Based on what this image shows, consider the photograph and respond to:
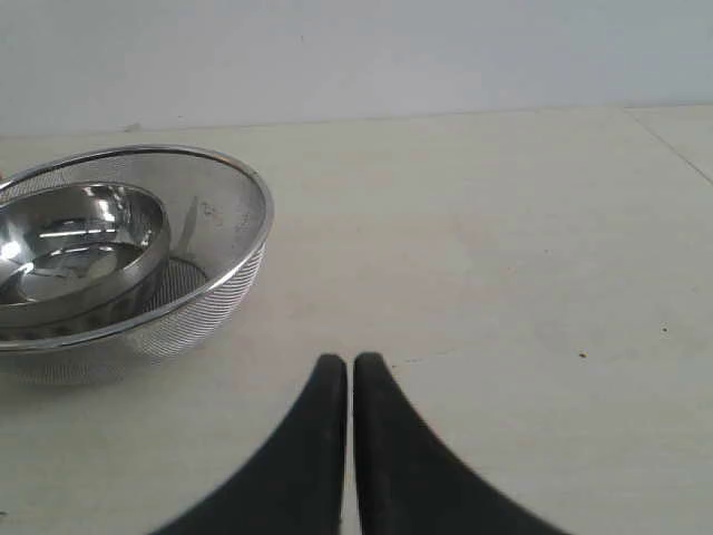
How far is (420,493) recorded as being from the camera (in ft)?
0.221

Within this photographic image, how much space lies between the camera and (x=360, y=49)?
634 millimetres

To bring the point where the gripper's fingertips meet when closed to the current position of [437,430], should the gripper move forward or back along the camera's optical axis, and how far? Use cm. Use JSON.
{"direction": "forward", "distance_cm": 19.0}

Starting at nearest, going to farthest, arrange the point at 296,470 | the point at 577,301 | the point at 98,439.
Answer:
the point at 296,470
the point at 98,439
the point at 577,301

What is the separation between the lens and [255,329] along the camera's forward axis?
383mm

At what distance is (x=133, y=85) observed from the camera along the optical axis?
2.122 ft

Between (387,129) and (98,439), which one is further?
(387,129)

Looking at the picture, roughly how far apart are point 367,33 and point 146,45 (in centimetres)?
24.7

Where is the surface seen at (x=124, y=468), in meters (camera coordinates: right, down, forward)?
(-0.123, 0.120, 0.297)

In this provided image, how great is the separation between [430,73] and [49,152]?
0.450 metres

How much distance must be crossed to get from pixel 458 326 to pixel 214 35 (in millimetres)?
438

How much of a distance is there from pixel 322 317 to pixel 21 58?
0.496m

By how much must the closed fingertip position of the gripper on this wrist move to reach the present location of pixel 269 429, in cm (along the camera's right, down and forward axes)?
(-4.8, 7.3, 19.4)

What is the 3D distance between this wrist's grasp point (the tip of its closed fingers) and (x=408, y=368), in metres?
0.236

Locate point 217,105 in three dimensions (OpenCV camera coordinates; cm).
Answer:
(-16.5, -16.8, 66.6)

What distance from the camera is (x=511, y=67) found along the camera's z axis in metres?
0.658

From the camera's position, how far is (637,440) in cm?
30.3

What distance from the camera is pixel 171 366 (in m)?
0.356

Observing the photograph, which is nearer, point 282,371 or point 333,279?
point 282,371

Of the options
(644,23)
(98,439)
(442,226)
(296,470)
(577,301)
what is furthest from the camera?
(644,23)

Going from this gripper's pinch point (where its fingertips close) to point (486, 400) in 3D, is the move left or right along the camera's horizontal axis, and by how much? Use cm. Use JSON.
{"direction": "right", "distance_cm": 7.8}

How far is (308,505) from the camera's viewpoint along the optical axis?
0.210 ft

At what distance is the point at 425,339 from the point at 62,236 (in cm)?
26.8

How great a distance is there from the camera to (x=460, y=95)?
2.217 ft

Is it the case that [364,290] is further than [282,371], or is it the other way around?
[364,290]

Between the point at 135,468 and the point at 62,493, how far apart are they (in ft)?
0.118

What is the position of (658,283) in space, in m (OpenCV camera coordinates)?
(0.226, 0.029, 0.413)
